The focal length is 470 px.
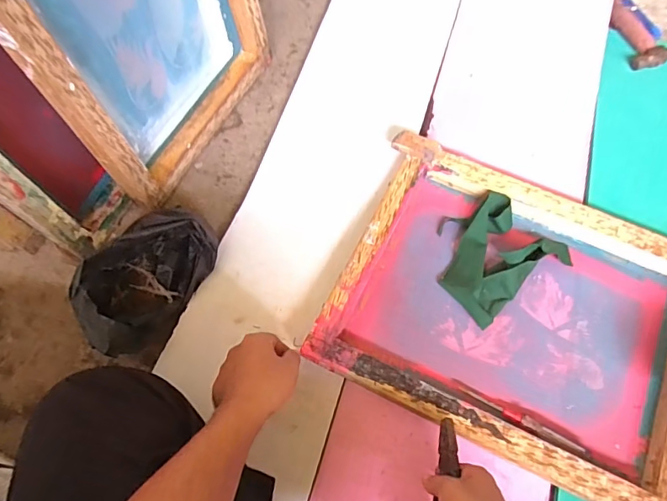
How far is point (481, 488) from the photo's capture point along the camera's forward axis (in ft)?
1.447

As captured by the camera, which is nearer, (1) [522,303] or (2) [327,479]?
(2) [327,479]

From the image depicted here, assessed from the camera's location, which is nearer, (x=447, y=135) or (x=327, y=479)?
(x=327, y=479)

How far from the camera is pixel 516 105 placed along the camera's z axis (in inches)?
31.31

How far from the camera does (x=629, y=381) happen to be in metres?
0.610

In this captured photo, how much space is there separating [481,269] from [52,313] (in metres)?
0.604

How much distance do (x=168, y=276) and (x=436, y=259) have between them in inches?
14.95

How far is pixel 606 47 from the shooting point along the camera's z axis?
32.85 inches

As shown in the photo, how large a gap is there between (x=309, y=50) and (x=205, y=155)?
11.12 inches

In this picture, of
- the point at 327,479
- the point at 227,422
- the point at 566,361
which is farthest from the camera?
the point at 566,361

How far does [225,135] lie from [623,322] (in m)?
0.659

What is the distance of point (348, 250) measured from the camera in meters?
0.690

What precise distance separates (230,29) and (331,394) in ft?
1.937

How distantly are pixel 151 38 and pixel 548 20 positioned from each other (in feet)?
2.243

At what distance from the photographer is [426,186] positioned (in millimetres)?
730

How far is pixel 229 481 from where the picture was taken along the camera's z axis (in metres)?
0.417

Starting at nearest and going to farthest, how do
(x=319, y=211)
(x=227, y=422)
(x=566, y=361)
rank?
(x=227, y=422)
(x=566, y=361)
(x=319, y=211)

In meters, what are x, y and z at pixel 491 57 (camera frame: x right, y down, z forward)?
(0.280, -0.341, 0.830)

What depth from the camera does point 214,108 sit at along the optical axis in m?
0.759

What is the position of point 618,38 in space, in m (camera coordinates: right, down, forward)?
(0.507, -0.377, 0.833)

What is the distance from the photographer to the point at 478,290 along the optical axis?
25.36 inches

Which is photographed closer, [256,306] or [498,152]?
[256,306]

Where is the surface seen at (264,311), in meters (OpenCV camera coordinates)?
(-0.095, 0.085, 0.648)
